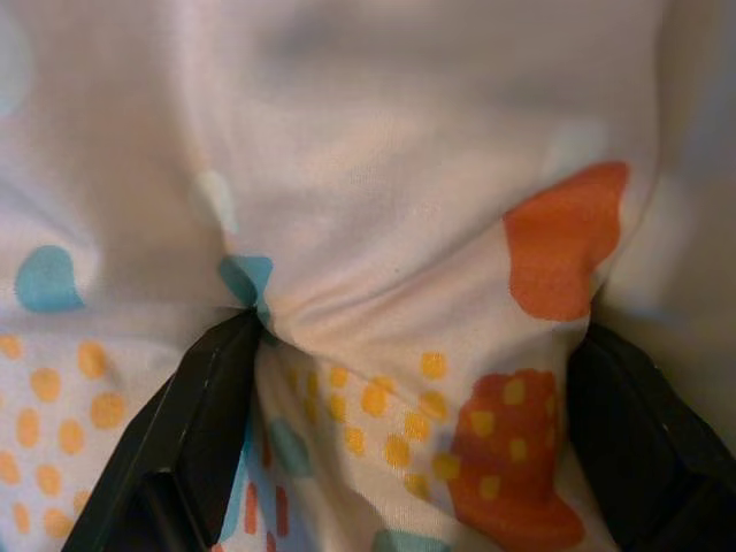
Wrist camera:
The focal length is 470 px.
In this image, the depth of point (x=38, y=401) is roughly 8.9 cm.
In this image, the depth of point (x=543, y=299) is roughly 7.9 cm.
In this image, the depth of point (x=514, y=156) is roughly 7.1 cm.
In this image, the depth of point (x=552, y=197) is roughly 7.5 cm.
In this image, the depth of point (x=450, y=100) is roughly 6.3 cm.
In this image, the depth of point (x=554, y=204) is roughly 7.6 cm.
